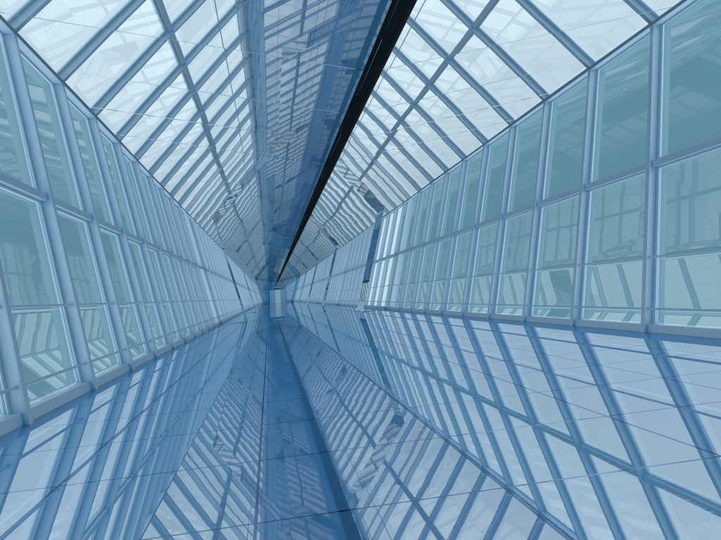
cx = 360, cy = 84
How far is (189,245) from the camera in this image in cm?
2245

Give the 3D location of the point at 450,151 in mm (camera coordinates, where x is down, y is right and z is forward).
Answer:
(1853, 2498, 16459)

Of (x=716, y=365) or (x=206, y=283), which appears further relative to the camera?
(x=206, y=283)

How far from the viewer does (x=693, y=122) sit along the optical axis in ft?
144

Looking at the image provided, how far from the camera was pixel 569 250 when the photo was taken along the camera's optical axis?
33386 mm

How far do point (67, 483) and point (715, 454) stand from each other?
3140mm

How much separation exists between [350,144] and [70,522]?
9.46 m

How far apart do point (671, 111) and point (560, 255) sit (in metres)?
17.8

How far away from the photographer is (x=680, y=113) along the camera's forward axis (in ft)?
144

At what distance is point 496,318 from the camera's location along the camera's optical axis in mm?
13045

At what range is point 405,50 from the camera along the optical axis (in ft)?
24.3

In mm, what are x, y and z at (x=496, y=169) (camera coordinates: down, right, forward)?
(5086, 8069, 35491)

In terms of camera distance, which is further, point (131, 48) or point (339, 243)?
point (339, 243)

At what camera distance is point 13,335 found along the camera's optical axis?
5073 millimetres

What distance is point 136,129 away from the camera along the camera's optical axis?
484 inches

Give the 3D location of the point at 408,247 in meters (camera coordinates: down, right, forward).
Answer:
(10.61, 3.10, 38.83)

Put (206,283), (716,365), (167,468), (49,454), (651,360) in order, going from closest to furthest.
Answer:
(167,468) < (49,454) < (716,365) < (651,360) < (206,283)

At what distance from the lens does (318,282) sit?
61369mm

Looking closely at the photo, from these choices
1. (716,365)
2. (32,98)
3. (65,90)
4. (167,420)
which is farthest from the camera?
(32,98)

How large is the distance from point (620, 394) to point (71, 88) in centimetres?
924

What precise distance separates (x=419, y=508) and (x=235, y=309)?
2379cm

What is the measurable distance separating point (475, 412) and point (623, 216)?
37.3m
